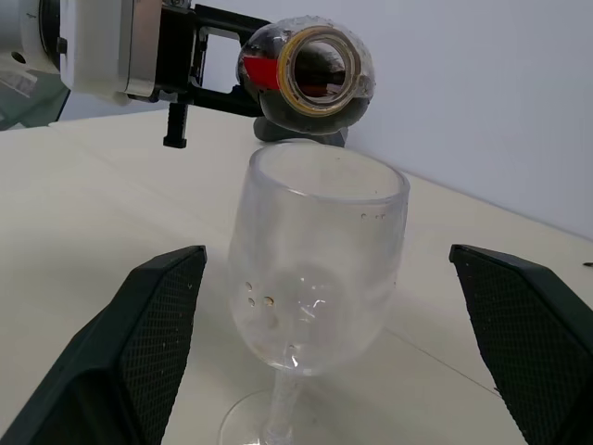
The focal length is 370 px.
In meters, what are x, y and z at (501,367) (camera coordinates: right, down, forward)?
(0.046, 0.032, 0.079)

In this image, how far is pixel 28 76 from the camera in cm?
19.9

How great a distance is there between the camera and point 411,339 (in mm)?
303

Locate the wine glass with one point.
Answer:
(310, 277)

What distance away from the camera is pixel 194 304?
9.4 centimetres

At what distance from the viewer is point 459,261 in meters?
0.099

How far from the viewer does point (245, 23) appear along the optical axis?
0.542 feet

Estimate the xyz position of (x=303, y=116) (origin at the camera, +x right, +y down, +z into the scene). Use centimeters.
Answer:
(0.5, -4.1, 14.0)

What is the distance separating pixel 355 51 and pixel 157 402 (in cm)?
11.7

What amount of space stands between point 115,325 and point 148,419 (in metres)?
0.019

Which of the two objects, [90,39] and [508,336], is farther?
[90,39]

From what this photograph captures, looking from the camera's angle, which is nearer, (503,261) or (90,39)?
(503,261)

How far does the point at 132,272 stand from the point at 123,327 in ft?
0.057

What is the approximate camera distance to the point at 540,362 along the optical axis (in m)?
0.067

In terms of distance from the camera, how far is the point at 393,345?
0.991 feet

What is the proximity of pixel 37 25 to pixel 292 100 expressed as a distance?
12.8cm

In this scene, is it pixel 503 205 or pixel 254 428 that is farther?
pixel 503 205

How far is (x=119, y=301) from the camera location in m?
0.067
